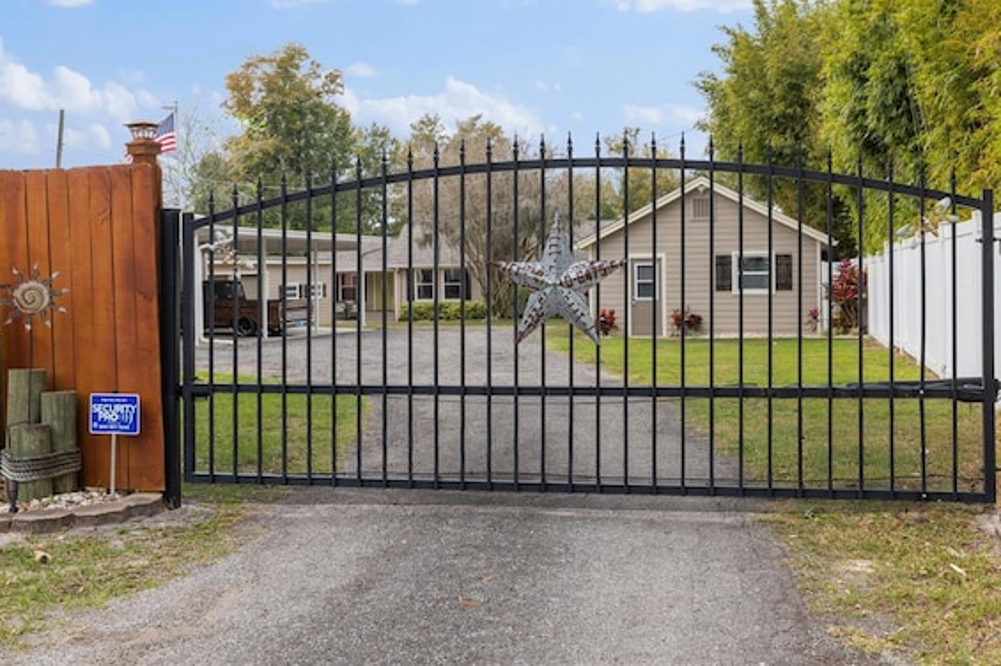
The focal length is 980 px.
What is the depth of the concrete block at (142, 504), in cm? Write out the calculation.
Endpoints: (120, 502), (163, 499)
Actual size ≈ 24.9 cm
Size in pixels = √((163 − 120)² + (502 − 499)²) = 43 px
Distance from the camera = focal length × actual size / size in pixels = 980 × 24.9 / 43 = 567.5 cm
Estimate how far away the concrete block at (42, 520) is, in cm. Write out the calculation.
Endpoints: (10, 523), (75, 520)
Actual size ≈ 35.2 cm
Size in pixels = √((75 − 10)² + (523 − 520)²) = 65 px
Distance from the camera = focal length × actual size / size in pixels = 980 × 35.2 / 65 = 530.7 cm
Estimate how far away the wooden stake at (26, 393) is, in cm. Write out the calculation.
Endpoints: (27, 368), (25, 423)
Actual size ≈ 32.0 cm
Size in pixels = √((27 − 25)² + (423 − 368)²) = 55 px
Distance from the camera = focal length × actual size / size in pixels = 980 × 32.0 / 55 = 570.2 cm
